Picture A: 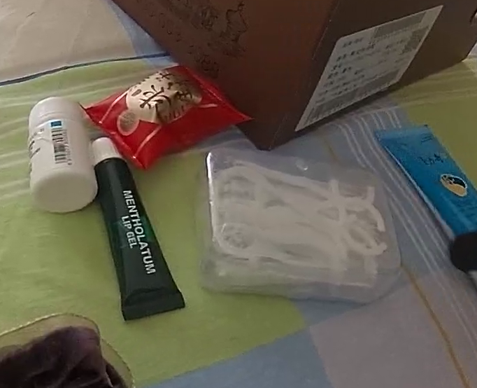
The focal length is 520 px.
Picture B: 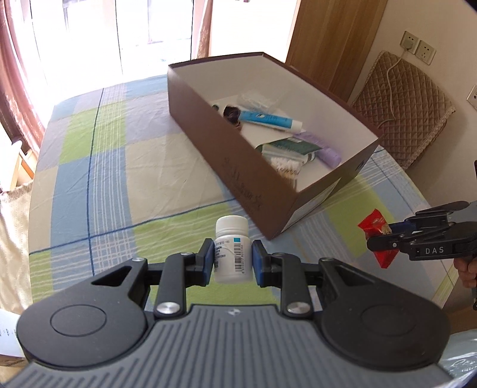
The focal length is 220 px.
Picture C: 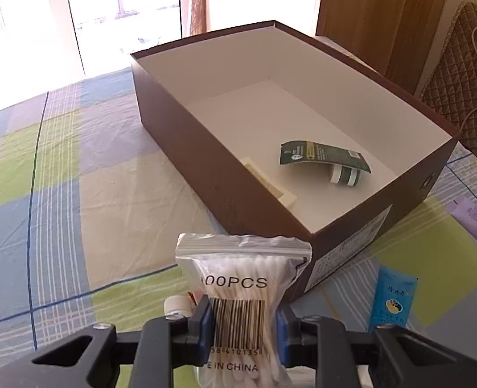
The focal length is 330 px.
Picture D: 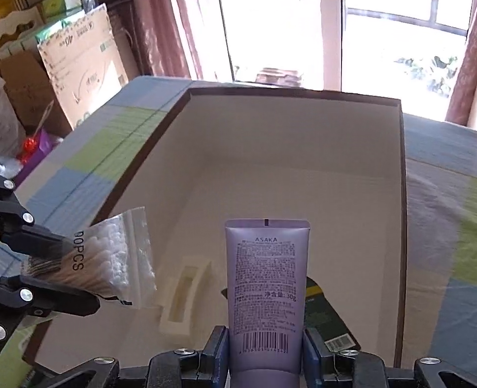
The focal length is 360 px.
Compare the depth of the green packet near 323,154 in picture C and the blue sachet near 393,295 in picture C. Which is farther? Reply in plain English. Looks like the green packet.
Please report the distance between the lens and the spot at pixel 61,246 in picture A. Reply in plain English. 20.3 cm, roughly.
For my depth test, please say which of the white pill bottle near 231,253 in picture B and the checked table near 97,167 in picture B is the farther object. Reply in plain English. The checked table is further away.
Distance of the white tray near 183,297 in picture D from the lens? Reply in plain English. Approximately 33.8 cm.
